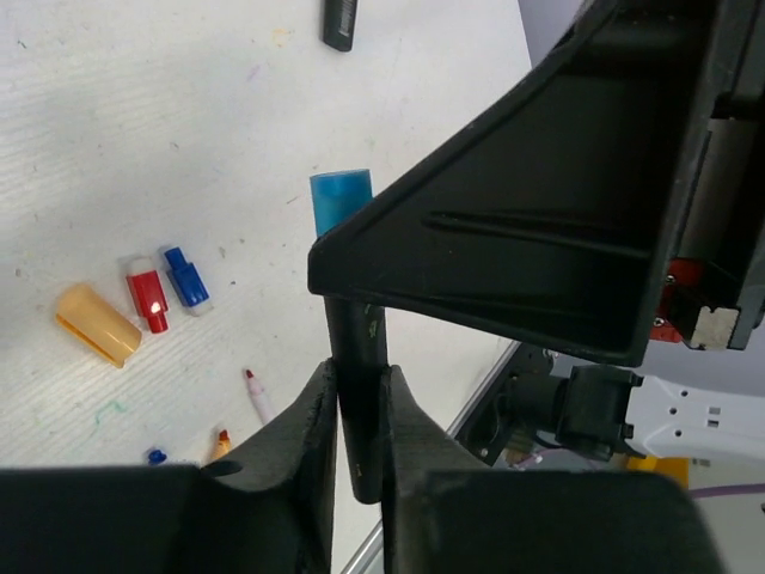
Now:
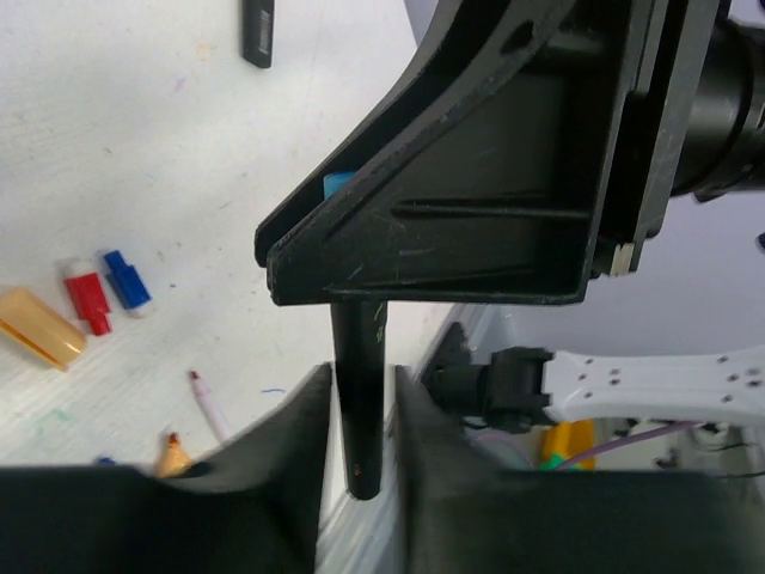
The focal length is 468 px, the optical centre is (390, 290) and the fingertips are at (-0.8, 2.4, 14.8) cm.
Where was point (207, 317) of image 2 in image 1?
[266, 315]
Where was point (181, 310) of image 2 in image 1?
[239, 307]
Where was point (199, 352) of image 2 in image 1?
[255, 350]
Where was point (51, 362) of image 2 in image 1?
[108, 359]
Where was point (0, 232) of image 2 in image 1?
[67, 229]
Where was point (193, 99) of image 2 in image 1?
[265, 88]
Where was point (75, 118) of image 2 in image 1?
[145, 113]
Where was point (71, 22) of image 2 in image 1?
[145, 13]
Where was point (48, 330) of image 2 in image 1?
[106, 327]
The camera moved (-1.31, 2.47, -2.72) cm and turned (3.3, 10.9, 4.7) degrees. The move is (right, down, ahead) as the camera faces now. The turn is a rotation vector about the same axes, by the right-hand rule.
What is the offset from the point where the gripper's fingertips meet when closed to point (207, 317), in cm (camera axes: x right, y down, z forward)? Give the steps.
In image 1: (266, 315)
Lens distortion: small
Without the rotation = (266, 315) rotated by (-3.3, -10.9, -4.7) degrees = (167, 360)
Disparity in y = 360 - 317 = 43 px
Pixels from centre = 360 - 290 = 70 px
Depth = (focal length * move down - pixels from centre * move ahead) / disparity = (468 * 2.47 - 70 * (-2.72)) / 43 = (1155.96 - (-190.4)) / 43 = 1346.36 / 43 = 31.3 cm
Right of the camera = (x - centre x) * depth / focal length = (207 - 390) * 31.3 / 468 = -12.2 cm
Down from the camera = (y - centre y) * depth / focal length = (317 - 290) * 31.3 / 468 = 1.8 cm
Offset = (right, down, depth) - fingertips = (-12.2, 1.8, 31.3) - (-0.8, 2.4, 14.8) = (-11.4, -0.6, 16.5) cm
Would the fingertips close on that exact spot? no
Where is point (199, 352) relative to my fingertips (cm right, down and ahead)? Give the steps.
In image 1: (255, 350)
Lens distortion: small
Without the rotation = (255, 350) rotated by (-3.3, -10.9, -4.7) degrees = (157, 399)
Disparity in y = 399 - 352 = 47 px
Pixels from centre = 399 - 290 = 109 px
Depth = (focal length * move down - pixels from centre * move ahead) / disparity = (468 * 2.47 - 109 * (-2.72)) / 47 = (1155.96 - (-296.48)) / 47 = 1452.44 / 47 = 30.9 cm
Right of the camera = (x - centre x) * depth / focal length = (199 - 390) * 30.9 / 468 = -12.6 cm
Down from the camera = (y - centre y) * depth / focal length = (352 - 290) * 30.9 / 468 = 4.1 cm
Offset = (right, down, depth) - fingertips = (-12.6, 4.1, 30.9) - (-0.8, 2.4, 14.8) = (-11.8, 1.7, 16.1) cm
Would the fingertips close on that exact spot? no
